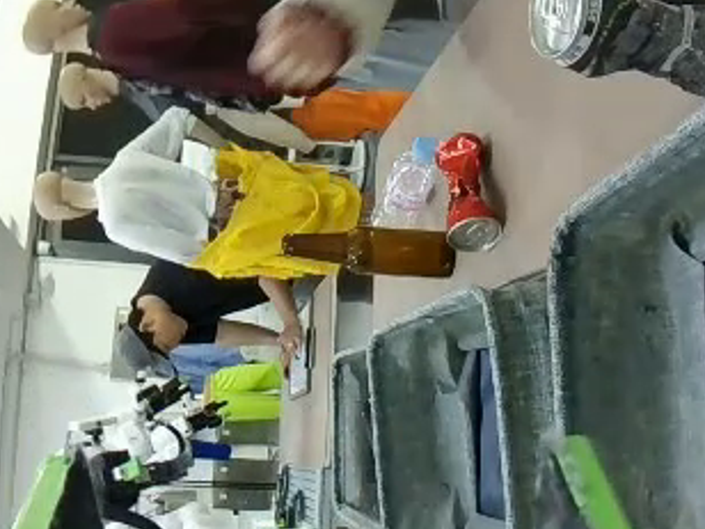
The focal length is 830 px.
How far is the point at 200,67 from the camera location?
85.23 inches

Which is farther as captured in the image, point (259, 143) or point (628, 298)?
point (259, 143)

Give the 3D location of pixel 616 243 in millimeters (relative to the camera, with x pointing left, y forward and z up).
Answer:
(-153, 465, 11)

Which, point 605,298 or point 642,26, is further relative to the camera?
point 605,298

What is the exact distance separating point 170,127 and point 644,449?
8.418 feet

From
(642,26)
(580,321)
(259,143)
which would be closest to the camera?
(642,26)

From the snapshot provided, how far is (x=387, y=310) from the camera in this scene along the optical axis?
3.958ft

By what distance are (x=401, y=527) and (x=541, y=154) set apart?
0.371m

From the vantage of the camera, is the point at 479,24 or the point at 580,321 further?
the point at 479,24

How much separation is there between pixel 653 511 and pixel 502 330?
0.155m

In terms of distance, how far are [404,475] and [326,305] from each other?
2.016 metres

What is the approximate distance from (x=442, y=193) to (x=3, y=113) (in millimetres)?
5023

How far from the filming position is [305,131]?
3.237 metres

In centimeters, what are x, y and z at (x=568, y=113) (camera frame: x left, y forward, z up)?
(-17.6, 65.0, 12.1)

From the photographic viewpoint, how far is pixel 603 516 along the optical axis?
11.4 centimetres

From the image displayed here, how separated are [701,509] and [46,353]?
534.1 cm

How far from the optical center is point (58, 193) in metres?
2.695

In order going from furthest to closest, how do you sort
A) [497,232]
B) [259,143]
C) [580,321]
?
1. [259,143]
2. [497,232]
3. [580,321]

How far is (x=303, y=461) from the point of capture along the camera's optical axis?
273.6cm

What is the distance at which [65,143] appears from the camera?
5.460 m

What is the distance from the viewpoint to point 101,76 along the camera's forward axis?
8.910ft

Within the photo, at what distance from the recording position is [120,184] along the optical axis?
2.691 meters

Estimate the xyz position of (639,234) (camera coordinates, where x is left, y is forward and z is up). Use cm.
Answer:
(-16.6, 46.2, 1.7)
